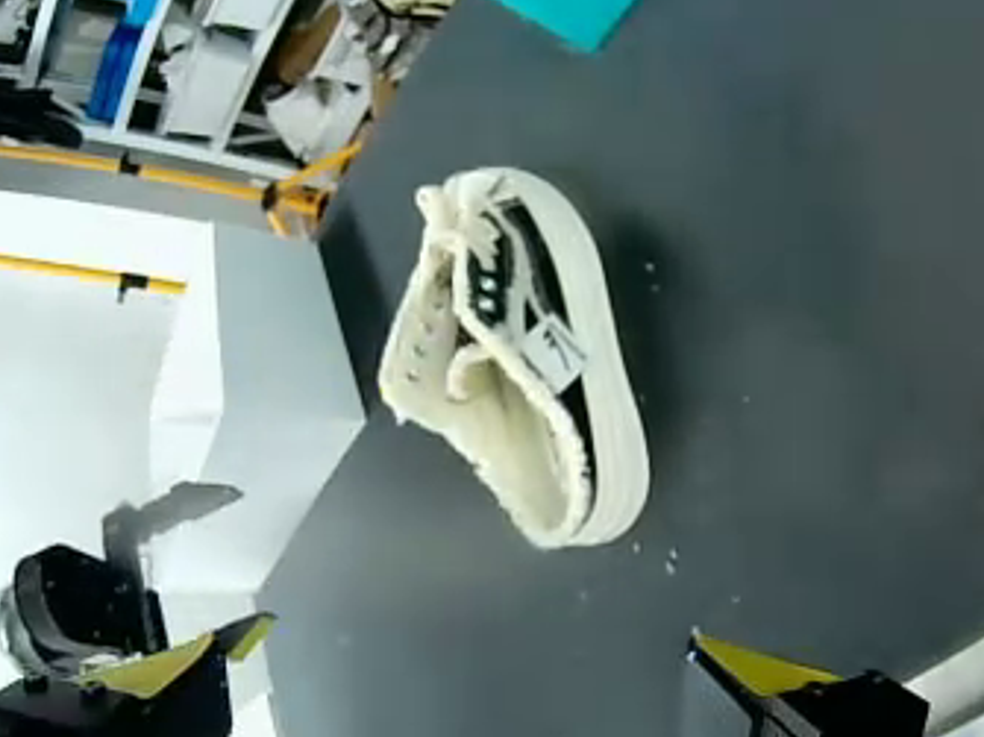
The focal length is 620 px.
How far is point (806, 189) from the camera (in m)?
0.252
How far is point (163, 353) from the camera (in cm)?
203.7
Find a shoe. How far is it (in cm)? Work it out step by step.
Position in the image: (556, 468)
Opposite edges: (387, 396), (615, 337)
Span in pixels = √((615 - 387)² + (396 - 337)²) = 236 px
Real span ≈ 13.3 cm
Distance from the camera = focal length × real span / span in pixels = 620 × 13.3 / 236 = 34.9 cm
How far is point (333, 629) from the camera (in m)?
0.614
